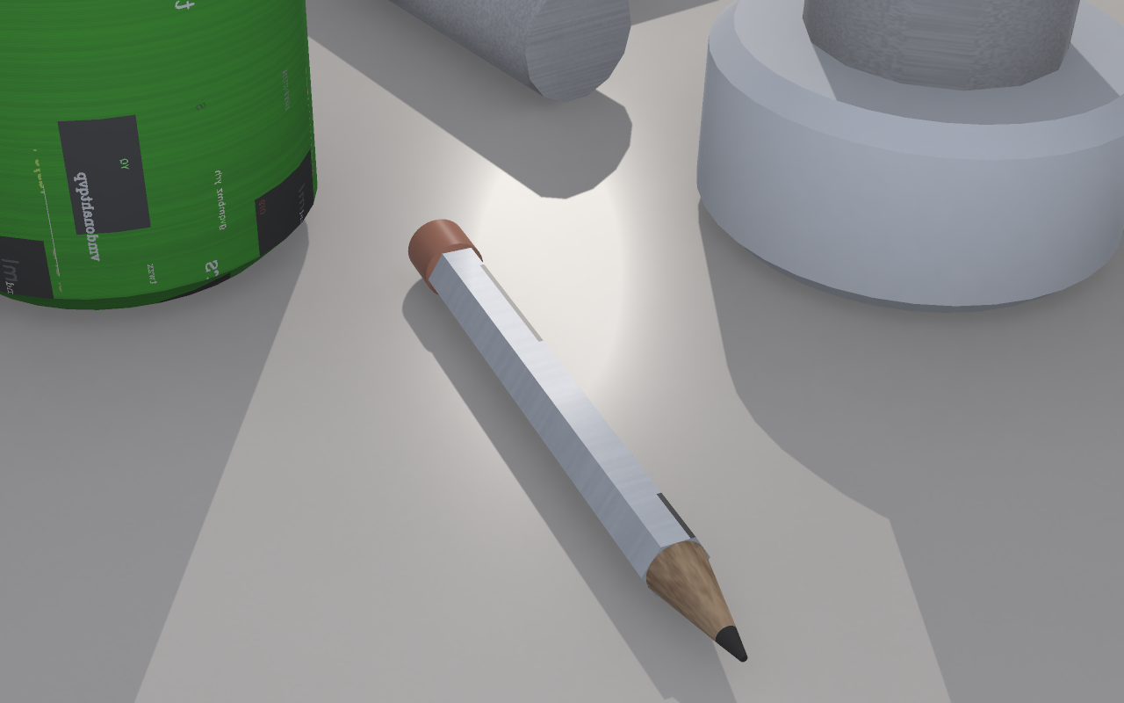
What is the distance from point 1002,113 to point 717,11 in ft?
0.422

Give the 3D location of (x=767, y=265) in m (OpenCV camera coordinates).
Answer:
(0.036, -0.015, 0.276)

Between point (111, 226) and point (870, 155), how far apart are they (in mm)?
118

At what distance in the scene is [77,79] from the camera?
22.9 cm

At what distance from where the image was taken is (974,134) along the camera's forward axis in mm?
245

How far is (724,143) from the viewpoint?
0.271 metres

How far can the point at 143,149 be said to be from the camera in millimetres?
238

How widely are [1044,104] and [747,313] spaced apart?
2.27 inches

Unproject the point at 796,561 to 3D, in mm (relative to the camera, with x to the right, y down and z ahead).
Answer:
(32, 28, 214)

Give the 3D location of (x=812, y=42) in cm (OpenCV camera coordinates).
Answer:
(4.2, -5.2, 26.8)

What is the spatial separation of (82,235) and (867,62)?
0.420 feet

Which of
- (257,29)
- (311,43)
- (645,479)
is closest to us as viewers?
(645,479)

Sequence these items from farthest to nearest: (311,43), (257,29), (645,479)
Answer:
(311,43), (257,29), (645,479)

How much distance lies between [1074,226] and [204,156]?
5.49 inches

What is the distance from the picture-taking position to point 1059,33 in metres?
0.258

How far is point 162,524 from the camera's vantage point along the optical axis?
0.217 metres

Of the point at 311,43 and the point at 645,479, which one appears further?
the point at 311,43

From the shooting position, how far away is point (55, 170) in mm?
237

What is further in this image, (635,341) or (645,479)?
(635,341)

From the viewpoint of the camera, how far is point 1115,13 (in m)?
0.373

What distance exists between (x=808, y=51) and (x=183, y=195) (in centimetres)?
10.5

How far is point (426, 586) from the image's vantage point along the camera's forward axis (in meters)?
0.208
